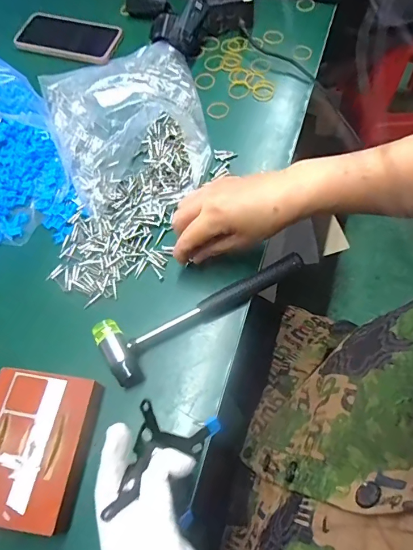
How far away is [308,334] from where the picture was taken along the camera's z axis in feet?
1.946

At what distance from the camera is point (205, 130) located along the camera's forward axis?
1.848ft

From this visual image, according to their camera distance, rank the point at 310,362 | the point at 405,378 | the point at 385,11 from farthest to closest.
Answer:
the point at 385,11, the point at 310,362, the point at 405,378

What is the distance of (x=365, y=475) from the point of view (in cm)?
24.3

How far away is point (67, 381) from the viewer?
1.311 feet

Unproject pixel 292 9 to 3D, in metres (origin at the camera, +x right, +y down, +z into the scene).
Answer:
(0.138, -0.422, 0.671)

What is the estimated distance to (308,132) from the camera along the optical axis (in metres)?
1.161

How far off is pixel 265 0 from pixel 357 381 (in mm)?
647

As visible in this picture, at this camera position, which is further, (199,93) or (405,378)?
(199,93)

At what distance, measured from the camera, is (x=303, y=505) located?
0.280 m

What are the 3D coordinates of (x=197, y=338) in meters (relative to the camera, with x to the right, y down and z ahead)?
(-0.010, 0.071, 0.441)

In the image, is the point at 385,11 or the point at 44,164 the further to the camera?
the point at 385,11

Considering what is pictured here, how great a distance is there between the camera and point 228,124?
0.572 meters

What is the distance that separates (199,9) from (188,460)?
24.22 inches

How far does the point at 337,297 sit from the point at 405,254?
0.239 meters

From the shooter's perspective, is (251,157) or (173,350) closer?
(173,350)

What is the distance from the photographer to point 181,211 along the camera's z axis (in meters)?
0.432

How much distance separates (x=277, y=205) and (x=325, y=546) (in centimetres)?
28.7

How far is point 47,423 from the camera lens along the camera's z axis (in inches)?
14.97

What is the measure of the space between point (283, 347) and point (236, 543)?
0.261m

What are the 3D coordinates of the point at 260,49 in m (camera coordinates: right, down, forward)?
(0.083, -0.340, 0.632)

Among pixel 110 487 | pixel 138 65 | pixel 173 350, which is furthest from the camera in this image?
pixel 138 65

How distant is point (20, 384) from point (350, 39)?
3.923ft
